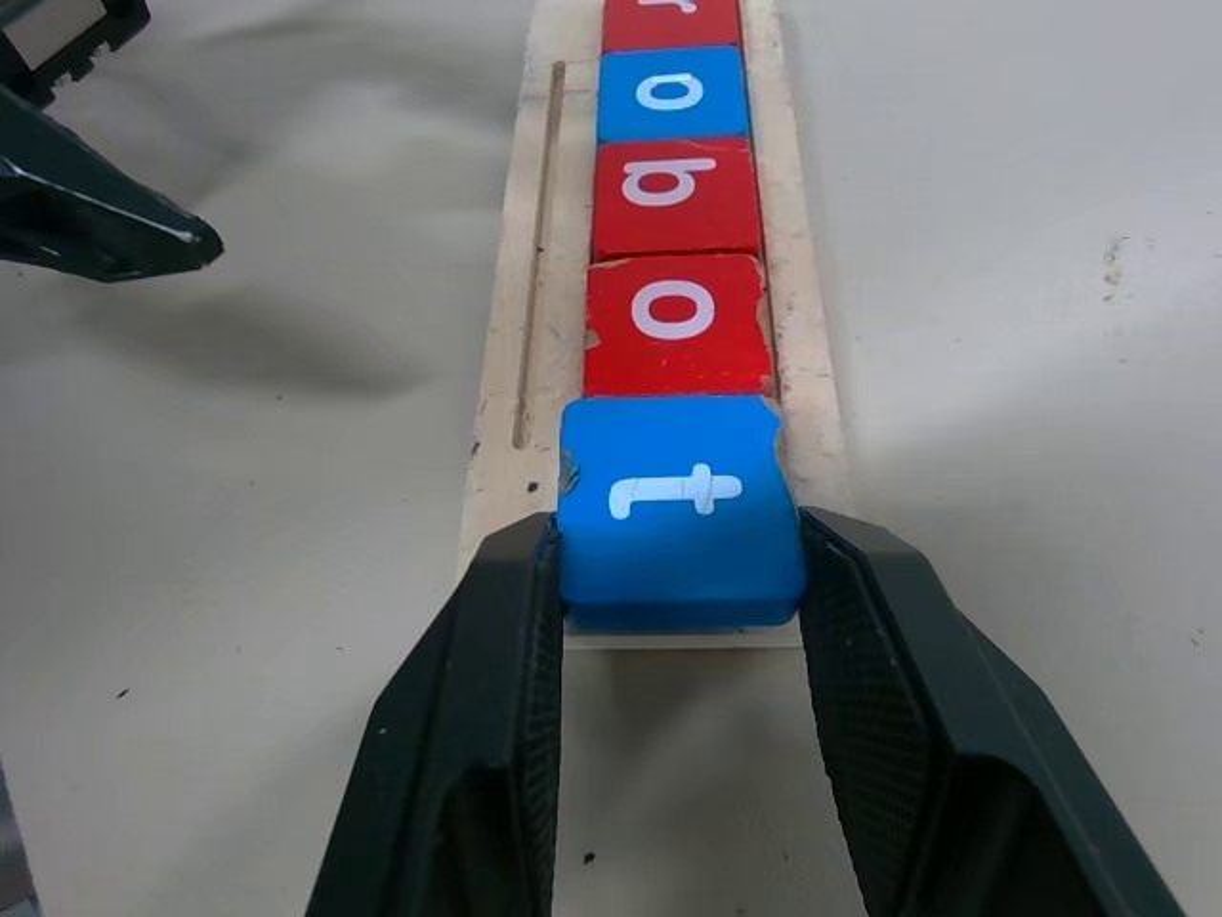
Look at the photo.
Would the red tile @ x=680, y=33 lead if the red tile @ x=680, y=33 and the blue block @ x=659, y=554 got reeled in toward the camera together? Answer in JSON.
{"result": "no"}
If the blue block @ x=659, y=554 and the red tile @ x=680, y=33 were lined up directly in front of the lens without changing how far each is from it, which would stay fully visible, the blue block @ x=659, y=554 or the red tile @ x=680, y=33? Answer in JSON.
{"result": "the blue block"}
